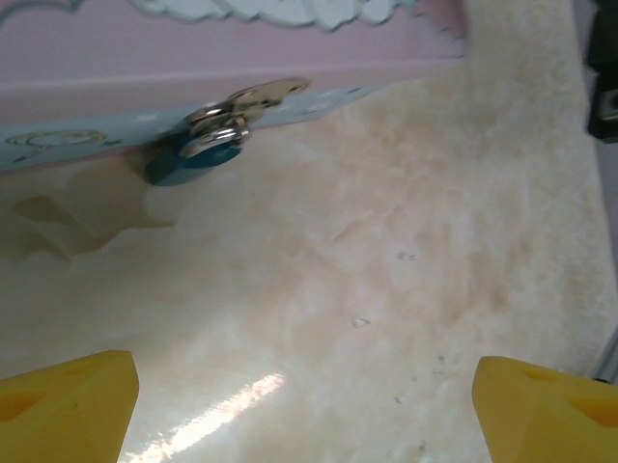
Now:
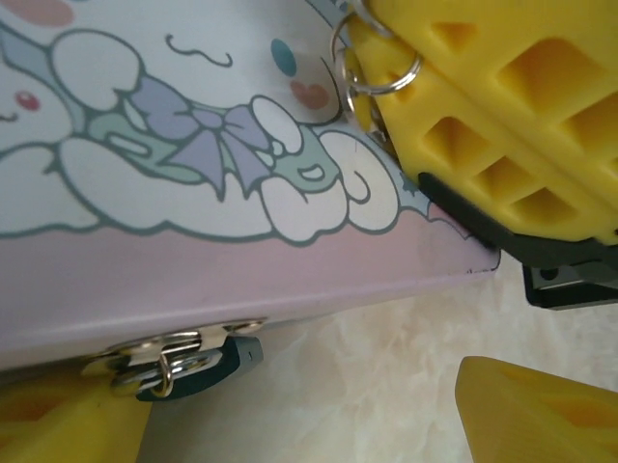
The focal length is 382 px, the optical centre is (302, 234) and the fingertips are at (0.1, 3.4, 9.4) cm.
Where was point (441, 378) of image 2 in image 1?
[416, 181]
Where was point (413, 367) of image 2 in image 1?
[395, 162]
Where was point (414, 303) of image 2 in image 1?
[407, 119]
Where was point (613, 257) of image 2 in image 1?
out of view
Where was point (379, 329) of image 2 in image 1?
[373, 122]
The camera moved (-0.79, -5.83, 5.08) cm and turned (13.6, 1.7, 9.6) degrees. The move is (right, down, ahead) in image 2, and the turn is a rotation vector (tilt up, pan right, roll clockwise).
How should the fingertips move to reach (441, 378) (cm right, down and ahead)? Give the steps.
Match in image 1: (416, 181)
Lens distortion: small
With the camera's turn undone = (416, 181) rotated by (-13.6, -1.7, -9.6) degrees = (400, 255)
Disparity in y = 255 - 378 = -123 px
Pixels from centre = 255 - 234 = 21 px
Depth = (focal length · move down - pixels from centre · move ahead) / disparity = (382 · (-5.83) - 21 · 5.08) / (-123) = (-2227.06 - 106.68) / (-123) = -2333.74 / (-123) = 19.0 cm
Right of the camera = (x - centre x) · depth / focal length = (441 - 302) · 19.0 / 382 = 6.9 cm
Down from the camera = (y - centre y) · depth / focal length = (378 - 234) · 19.0 / 382 = 7.2 cm
From the fingertips = (right, down, depth) - fingertips = (6.9, 7.2, 19.0) - (0.1, 3.4, 9.4) = (6.8, 3.8, 9.6) cm
Between the fingers? no
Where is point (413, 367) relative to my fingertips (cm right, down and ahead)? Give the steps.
Match in image 1: (395, 162)
Lens distortion: small
With the camera's turn undone = (395, 162) rotated by (-13.6, -1.7, -9.6) degrees = (376, 240)
Disparity in y = 240 - 367 = -127 px
Pixels from centre = 240 - 234 = 6 px
Depth = (focal length · move down - pixels from centre · move ahead) / disparity = (382 · (-5.83) - 6 · 5.08) / (-127) = (-2227.06 - 30.48) / (-127) = -2257.54 / (-127) = 17.8 cm
Right of the camera = (x - centre x) · depth / focal length = (413 - 302) · 17.8 / 382 = 5.2 cm
Down from the camera = (y - centre y) · depth / focal length = (367 - 234) · 17.8 / 382 = 6.2 cm
From the fingertips = (right, down, depth) - fingertips = (5.2, 6.2, 17.8) - (0.1, 3.4, 9.4) = (5.1, 2.8, 8.4) cm
Between the fingers? no
